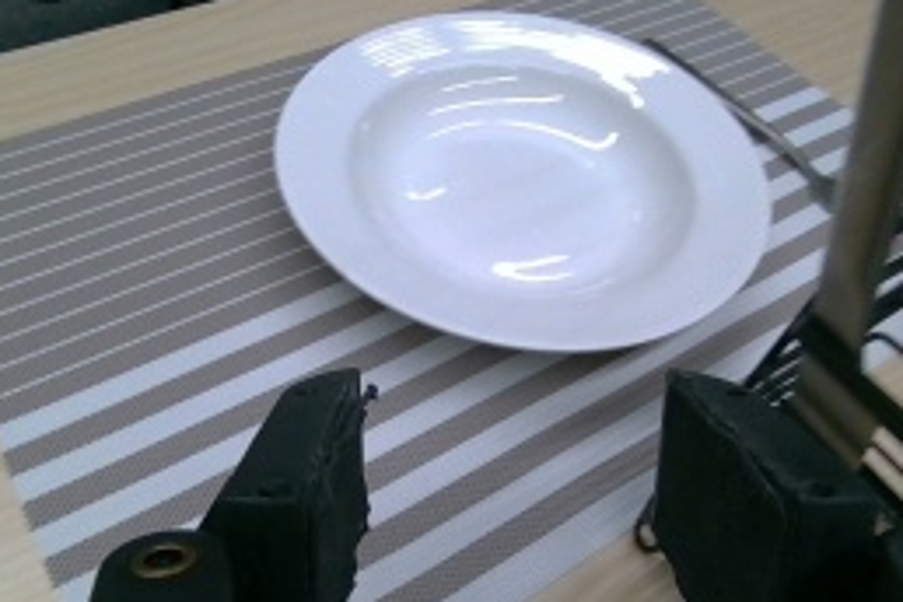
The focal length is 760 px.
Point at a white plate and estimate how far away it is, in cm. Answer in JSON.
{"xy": [519, 176], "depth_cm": 35.7}
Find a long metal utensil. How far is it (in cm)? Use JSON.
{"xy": [862, 218], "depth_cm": 13.3}
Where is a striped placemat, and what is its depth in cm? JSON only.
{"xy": [148, 302], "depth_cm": 30.5}
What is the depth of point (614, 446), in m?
0.29
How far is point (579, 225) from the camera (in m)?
0.34
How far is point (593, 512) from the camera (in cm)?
27.4
